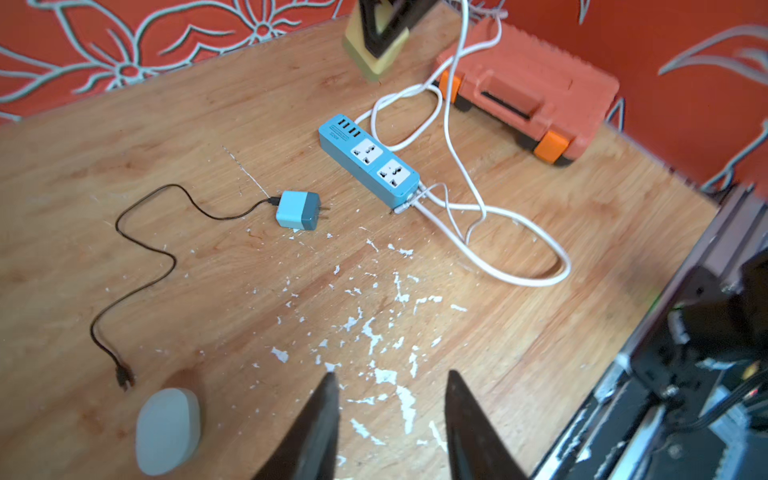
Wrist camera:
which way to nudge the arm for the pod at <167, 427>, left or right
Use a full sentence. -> Compared with the jaws, the pod at <167, 427> is off to the left.
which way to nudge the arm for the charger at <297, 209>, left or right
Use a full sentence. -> Compared with the jaws, the charger at <297, 209> is off to the left.
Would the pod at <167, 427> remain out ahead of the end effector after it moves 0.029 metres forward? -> Yes
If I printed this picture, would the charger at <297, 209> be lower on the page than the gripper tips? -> No.
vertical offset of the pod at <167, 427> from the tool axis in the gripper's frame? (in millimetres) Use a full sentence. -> In the gripper's frame, the vertical correction needed to align with the pod at <167, 427> is 154 millimetres down.
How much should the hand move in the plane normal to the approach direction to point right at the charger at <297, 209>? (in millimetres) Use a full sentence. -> In gripper coordinates, pointing the fingers straight at the charger at <297, 209> calls for a shift of 111 millimetres to the left and 37 millimetres down.
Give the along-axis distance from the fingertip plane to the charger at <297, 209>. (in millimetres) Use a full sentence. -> Along the tool axis, the charger at <297, 209> sits beyond the tool tip by 242 millimetres.
